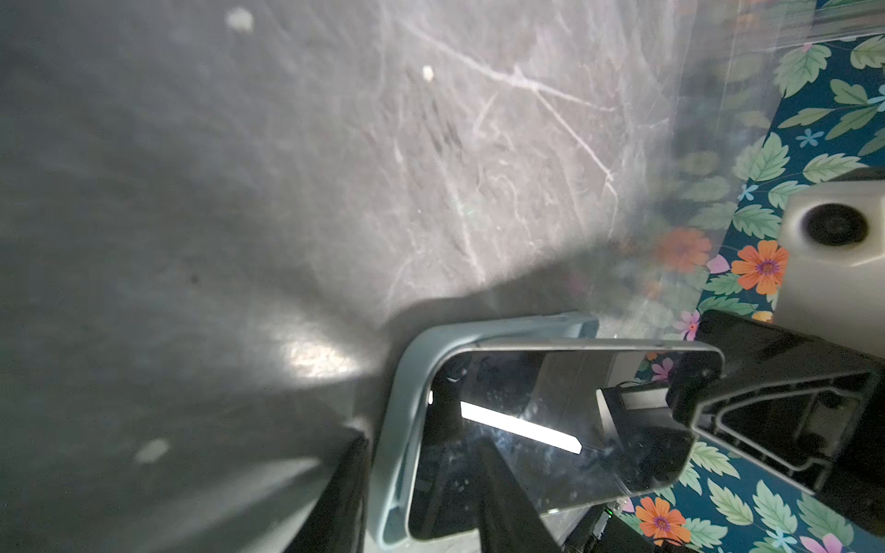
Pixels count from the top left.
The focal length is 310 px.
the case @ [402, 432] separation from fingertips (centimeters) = 1.1
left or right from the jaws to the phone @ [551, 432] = right
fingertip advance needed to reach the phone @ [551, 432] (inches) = 0.7
